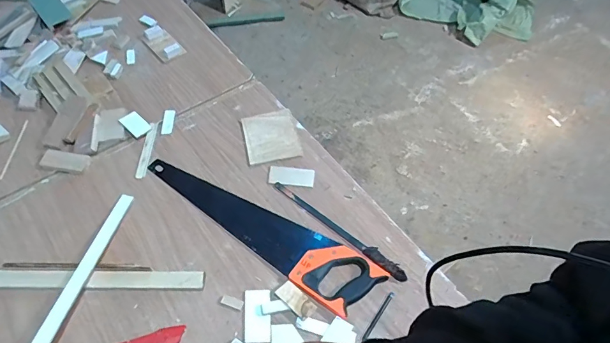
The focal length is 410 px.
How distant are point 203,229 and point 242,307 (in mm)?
176

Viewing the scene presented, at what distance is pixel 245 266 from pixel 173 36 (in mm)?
712

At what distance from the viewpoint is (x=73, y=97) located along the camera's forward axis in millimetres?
948

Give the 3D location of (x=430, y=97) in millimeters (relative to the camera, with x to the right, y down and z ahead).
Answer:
(618, -366, 2013)

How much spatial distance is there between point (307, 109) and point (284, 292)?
1.37 meters

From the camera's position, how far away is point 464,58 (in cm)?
222.0

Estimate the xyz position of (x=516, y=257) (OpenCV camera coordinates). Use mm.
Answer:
(781, 320, 1506)

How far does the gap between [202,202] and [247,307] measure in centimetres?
23.6

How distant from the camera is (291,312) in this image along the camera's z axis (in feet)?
2.28

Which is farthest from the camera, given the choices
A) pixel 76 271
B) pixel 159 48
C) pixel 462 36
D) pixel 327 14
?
pixel 327 14

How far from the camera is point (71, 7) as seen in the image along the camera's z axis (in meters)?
1.16

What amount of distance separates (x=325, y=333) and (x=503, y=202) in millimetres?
1310

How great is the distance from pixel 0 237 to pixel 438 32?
2.24 m

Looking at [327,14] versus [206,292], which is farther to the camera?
[327,14]

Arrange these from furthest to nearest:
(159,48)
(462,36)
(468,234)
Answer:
(462,36), (468,234), (159,48)

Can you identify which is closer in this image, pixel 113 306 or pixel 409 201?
pixel 113 306

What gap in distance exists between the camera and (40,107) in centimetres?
95.1

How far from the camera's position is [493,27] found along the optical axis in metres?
2.27

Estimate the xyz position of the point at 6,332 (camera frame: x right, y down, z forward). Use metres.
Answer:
(-0.505, 0.272, 0.681)

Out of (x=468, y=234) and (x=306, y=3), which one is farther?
(x=306, y=3)

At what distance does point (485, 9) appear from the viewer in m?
2.32

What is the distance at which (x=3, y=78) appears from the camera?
99.1cm

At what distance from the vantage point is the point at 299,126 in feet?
3.05
